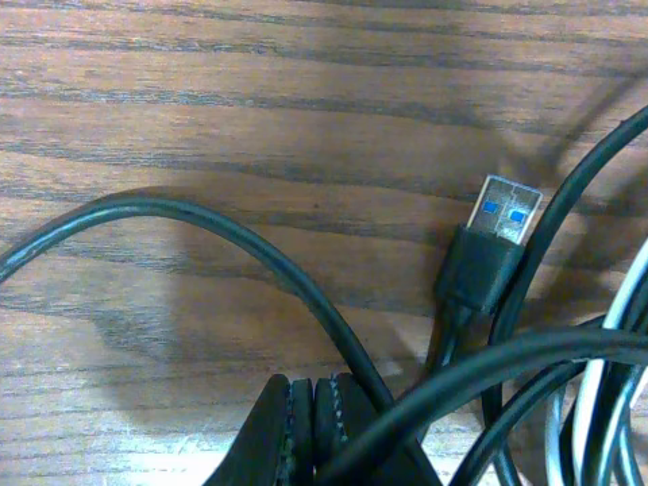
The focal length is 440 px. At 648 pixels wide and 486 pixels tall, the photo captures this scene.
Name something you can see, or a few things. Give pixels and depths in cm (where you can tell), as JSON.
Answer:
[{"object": "black cable", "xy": [146, 207]}, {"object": "white cable", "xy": [636, 276]}, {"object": "USB plug", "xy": [502, 220], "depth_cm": 10.5}]

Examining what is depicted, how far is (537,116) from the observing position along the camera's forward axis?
0.363 ft

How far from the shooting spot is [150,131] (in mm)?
102

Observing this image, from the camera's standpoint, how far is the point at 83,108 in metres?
0.101

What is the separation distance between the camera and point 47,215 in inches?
3.99

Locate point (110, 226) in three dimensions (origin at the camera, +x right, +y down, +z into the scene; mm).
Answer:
(-51, -4, 103)

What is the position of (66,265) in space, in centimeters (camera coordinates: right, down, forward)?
(-6.2, 0.5, 10.2)

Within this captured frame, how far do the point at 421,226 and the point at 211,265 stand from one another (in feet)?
0.172

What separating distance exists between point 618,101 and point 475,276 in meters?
0.059

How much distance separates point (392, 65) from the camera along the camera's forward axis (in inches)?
4.21

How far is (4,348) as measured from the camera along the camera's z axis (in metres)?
0.102

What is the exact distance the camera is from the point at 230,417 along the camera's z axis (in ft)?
0.352

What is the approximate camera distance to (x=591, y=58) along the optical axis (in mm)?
111

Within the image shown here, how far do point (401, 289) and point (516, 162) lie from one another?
43mm

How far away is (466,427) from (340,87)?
9.0 cm
